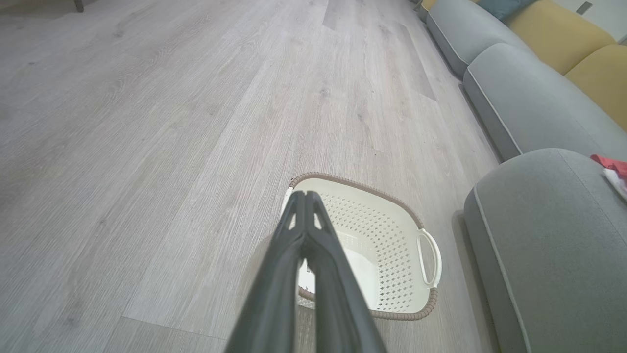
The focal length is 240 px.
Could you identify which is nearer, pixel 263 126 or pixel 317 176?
pixel 317 176

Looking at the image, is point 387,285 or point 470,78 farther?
point 470,78

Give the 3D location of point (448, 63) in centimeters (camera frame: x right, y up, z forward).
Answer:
(115.3, 88.2, 197.0)

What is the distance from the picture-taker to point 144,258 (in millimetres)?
432

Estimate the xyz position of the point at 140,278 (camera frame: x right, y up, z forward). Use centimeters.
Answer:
(-29.9, -19.4, 41.1)

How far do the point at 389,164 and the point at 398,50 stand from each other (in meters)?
1.238

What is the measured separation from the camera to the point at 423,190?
2.717 feet

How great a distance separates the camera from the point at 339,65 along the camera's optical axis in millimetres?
1193

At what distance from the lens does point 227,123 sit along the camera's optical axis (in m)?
0.698

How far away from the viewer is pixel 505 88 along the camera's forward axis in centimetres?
126.3

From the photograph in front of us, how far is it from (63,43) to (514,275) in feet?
4.472

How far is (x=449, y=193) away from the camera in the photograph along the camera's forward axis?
873mm

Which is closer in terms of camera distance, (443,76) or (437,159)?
(437,159)

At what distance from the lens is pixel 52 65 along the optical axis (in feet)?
2.010

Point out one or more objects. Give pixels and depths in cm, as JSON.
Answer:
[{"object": "basket", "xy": [387, 236], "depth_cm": 56.2}]

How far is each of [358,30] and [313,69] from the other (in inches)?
32.19

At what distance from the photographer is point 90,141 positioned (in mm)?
528

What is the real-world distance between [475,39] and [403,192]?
1562 mm
